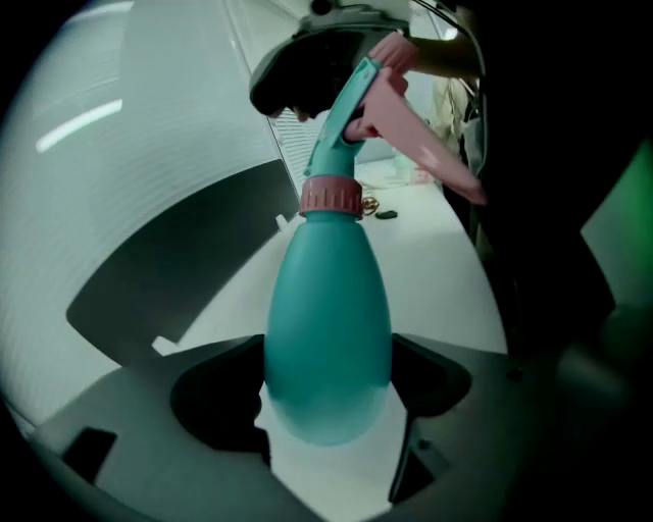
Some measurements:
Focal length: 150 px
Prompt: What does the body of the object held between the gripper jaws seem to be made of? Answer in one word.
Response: Plastic

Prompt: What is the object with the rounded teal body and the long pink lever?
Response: It is a spray bottle with a trigger.

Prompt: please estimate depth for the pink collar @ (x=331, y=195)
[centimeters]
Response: Somewhere near 6.5 centimeters.

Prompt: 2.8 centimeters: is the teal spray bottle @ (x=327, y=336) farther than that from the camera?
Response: Yes

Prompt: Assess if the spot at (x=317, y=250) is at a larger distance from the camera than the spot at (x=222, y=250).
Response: No

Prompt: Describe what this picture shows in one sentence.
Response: A teal spray bottle with a pink collar and trigger stands between the black jaws of a gripper, above a white surface, in a dark-edged wide-angle view.

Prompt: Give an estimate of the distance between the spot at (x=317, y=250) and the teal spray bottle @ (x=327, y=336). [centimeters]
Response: Just about 4.0 centimeters.

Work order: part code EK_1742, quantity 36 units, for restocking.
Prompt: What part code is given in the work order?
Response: The part code in the work order is EK_1742.

